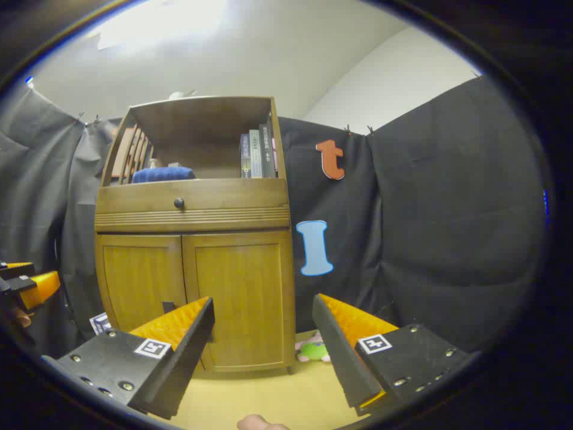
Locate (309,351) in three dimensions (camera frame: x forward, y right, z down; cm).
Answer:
(42.2, 8.7, 45.5)

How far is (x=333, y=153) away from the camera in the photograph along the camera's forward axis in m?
0.827

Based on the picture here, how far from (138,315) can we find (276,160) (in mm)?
526

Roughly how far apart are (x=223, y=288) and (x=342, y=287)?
0.565 metres

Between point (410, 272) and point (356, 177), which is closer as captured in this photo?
point (410, 272)

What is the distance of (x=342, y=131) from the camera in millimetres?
899

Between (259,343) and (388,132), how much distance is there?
3.659 ft

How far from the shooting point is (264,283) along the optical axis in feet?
1.138

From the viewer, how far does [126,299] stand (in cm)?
25.0

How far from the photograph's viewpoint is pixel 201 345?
0.087 meters

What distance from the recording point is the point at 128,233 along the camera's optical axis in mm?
278

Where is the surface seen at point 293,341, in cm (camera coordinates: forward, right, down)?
(34.1, 2.9, 32.3)

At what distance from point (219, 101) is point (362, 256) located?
84.6 centimetres

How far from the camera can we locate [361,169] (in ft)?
2.768

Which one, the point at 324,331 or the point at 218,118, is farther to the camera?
the point at 218,118

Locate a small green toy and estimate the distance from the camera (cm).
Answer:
(311, 350), 42.1 cm

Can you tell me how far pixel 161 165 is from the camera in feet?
1.872

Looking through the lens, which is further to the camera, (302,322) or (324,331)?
(302,322)
